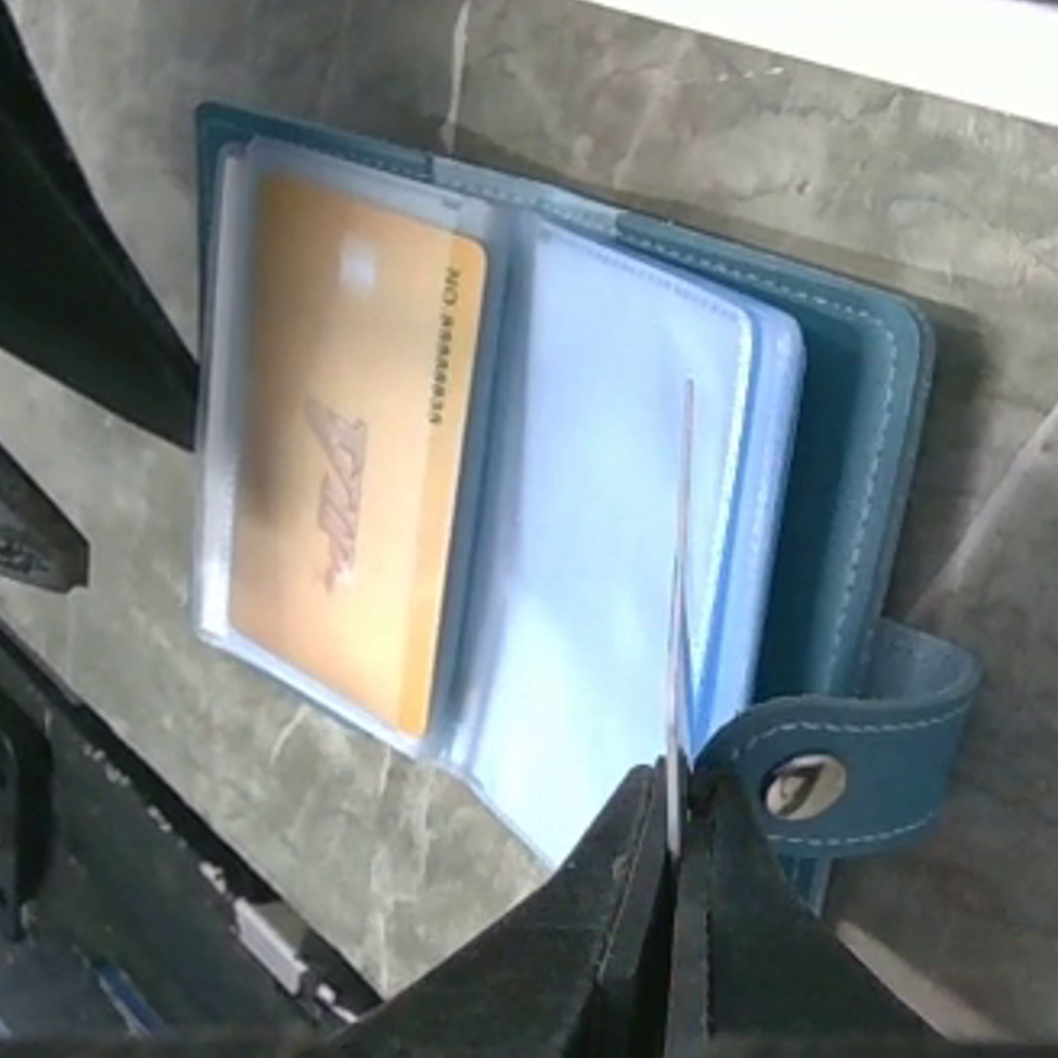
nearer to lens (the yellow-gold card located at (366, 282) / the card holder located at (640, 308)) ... card holder
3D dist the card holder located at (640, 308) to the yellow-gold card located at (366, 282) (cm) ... 5.7
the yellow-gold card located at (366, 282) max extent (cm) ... 8.2
